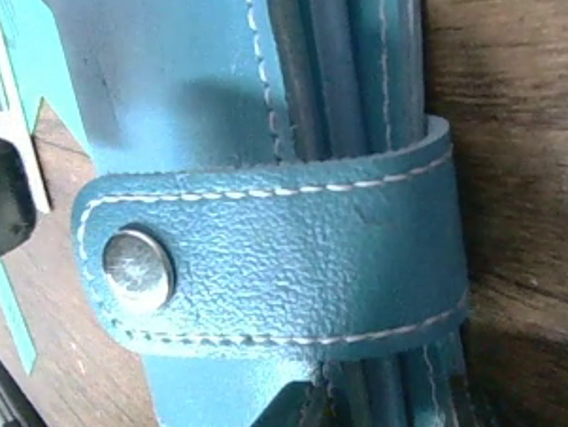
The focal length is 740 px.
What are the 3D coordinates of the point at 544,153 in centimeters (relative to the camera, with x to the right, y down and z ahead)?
(2.7, -0.6, 7.3)

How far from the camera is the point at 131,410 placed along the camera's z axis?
26.2 cm

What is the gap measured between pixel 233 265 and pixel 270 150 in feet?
0.047

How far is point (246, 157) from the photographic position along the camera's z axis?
0.089m

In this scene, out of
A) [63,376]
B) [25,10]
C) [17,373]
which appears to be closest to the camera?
[25,10]

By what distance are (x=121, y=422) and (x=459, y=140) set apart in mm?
228

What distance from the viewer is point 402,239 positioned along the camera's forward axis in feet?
0.244

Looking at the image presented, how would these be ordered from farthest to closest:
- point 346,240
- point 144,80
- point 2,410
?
point 2,410 > point 144,80 > point 346,240

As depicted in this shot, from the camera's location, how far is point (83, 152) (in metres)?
0.218

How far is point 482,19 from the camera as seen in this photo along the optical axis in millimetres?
75

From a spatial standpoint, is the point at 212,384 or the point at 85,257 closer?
the point at 85,257

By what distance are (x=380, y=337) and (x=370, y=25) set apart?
0.034 meters

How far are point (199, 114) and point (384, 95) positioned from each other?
2.5 cm

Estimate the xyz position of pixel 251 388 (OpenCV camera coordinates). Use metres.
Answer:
(-0.004, 0.025, 0.110)

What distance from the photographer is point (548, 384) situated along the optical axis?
83mm

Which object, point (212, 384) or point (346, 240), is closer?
point (346, 240)

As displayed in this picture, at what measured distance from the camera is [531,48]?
0.070 meters

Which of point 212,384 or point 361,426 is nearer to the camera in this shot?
point 361,426

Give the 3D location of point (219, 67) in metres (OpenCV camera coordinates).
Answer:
(-0.007, -0.017, 0.087)

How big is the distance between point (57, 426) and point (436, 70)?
0.385m

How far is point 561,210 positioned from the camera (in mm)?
73

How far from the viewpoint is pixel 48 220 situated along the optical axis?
286 millimetres
